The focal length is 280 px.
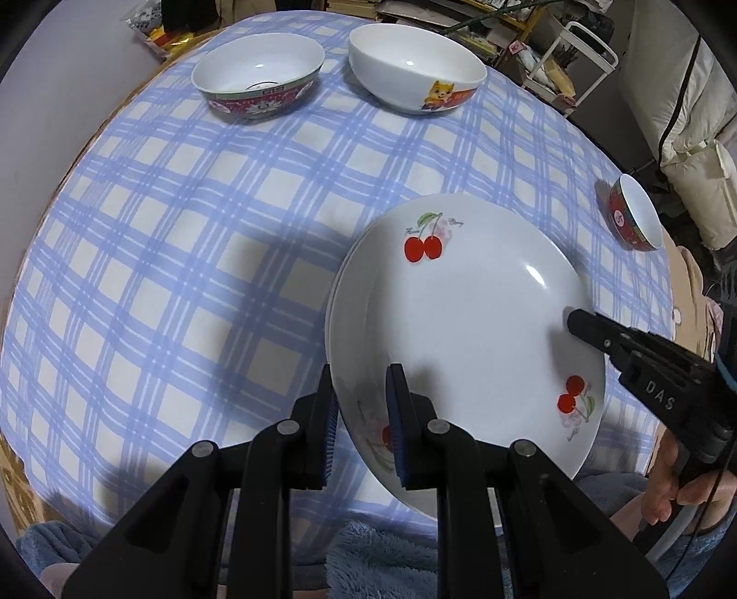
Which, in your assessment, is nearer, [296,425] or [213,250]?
[296,425]

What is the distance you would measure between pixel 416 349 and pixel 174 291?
0.16 meters

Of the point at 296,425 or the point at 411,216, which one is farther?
the point at 411,216

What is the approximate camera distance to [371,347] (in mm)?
135

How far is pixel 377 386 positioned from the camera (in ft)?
0.43

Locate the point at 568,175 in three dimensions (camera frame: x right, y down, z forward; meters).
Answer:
(0.252, -0.154, 0.260)

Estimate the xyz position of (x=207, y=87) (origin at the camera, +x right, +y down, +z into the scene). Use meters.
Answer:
(-0.137, -0.184, 0.165)

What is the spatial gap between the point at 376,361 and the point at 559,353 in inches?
5.21

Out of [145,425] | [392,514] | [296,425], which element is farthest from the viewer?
[392,514]

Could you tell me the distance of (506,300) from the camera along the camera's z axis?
6.66 inches

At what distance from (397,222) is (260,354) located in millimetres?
115

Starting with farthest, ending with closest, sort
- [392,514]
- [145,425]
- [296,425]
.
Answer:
[392,514]
[145,425]
[296,425]

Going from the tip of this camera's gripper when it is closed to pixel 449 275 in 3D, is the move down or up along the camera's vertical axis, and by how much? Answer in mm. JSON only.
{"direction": "up", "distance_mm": 49}

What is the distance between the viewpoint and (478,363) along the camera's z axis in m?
0.16

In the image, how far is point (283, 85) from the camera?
6.07 inches

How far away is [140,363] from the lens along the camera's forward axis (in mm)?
147

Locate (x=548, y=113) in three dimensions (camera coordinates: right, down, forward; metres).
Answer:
(0.280, -0.285, 0.295)

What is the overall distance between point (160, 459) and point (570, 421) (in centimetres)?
28.1

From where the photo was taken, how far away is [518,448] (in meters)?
0.06

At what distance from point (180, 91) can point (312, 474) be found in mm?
369

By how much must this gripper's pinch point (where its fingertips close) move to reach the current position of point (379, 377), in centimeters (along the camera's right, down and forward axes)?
(0.7, 0.2, 0.3)

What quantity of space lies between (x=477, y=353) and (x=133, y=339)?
0.756ft

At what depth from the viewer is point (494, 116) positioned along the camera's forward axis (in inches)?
9.99

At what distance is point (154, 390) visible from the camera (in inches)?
5.75

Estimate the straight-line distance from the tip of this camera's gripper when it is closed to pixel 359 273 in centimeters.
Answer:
4.8

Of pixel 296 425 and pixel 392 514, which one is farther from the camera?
pixel 392 514

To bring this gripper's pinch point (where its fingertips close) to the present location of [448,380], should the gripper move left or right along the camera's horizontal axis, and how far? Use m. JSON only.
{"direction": "right", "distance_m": 0.048}
